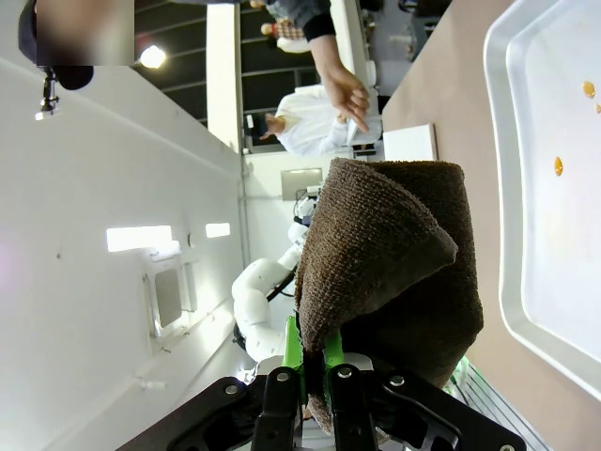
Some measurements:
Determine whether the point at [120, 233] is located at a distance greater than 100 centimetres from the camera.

Yes.

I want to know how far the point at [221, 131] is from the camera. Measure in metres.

Roughly 6.034 metres.

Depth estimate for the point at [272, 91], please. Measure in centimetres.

Roughly 628.1 centimetres.

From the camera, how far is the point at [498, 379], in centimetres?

Roughly 40.9 centimetres.

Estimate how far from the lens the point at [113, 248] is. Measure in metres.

Roughly 2.300 metres.

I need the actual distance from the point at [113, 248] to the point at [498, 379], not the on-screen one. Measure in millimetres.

Roughly 2531 millimetres.

